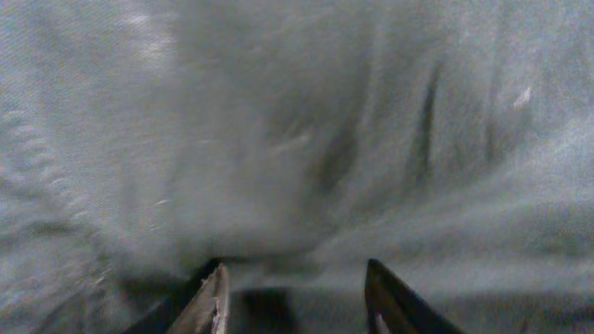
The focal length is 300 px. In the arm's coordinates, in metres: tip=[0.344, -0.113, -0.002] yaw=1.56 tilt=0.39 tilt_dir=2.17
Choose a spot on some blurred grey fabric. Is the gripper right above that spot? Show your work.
Blurred grey fabric: pixel (306, 139)
Going straight down, the gripper lands at: (286, 259)
Error right in the picture ≈ 0.007 m
Error up in the picture ≈ 0.041 m
Picture right, in the arm's axes = (cos(yaw), sin(yaw)) = (cos(1.56), sin(1.56)) = (0.011, 1.000)
Picture up, in the arm's axes = (-sin(yaw), cos(yaw)) = (-1.000, 0.011)
Move = error right · picture right + error up · picture up = 0.007 · (0.011, 1.000) + 0.041 · (-1.000, 0.011) = (-0.041, 0.007) m
Target = tip + move = (0.344, -0.113) + (-0.041, 0.007) = (0.303, -0.106) m
Distance to move = √((-0.041)² + 0.007²) = 0.042 m
Lined up (within 0.02 m)? 0.042 ≥ 0.02, so no
